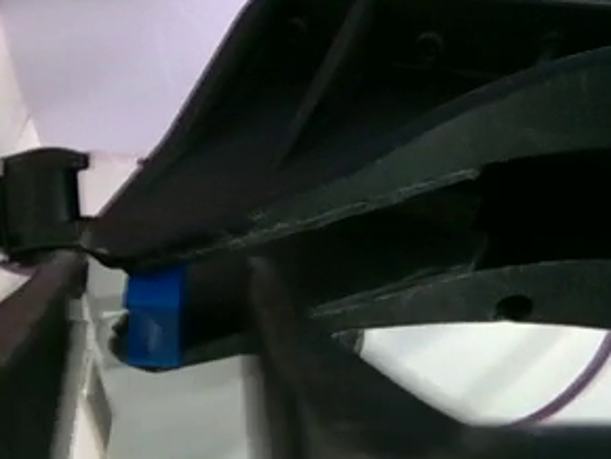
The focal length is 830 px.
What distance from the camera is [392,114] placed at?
0.515 feet

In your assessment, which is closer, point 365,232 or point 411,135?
point 411,135

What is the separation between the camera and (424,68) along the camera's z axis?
169mm

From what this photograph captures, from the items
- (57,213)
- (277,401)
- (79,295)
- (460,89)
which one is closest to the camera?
(277,401)

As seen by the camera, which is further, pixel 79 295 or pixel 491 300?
pixel 491 300

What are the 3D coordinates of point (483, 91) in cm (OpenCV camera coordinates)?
(3.0, -2.4, 14.6)

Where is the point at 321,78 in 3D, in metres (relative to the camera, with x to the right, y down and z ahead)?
(0.003, -0.029, 0.157)

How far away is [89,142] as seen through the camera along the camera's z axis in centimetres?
92.0

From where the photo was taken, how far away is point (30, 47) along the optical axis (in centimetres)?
83.2

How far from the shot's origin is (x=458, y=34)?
0.539ft

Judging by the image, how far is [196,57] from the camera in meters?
0.86

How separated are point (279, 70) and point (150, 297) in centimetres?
5.8

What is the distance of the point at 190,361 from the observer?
150 millimetres

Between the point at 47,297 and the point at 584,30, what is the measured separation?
105 millimetres

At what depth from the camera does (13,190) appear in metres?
0.58

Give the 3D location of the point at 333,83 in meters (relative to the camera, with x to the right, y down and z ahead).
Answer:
(0.005, -0.028, 0.158)

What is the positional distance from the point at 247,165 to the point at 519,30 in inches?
2.28

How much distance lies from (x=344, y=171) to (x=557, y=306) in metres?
0.06

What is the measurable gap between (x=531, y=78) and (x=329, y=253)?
5.2cm

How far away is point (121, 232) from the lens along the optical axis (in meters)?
0.14

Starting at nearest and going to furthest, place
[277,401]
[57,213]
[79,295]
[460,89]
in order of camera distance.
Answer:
[277,401], [79,295], [460,89], [57,213]

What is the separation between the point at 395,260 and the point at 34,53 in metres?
0.76
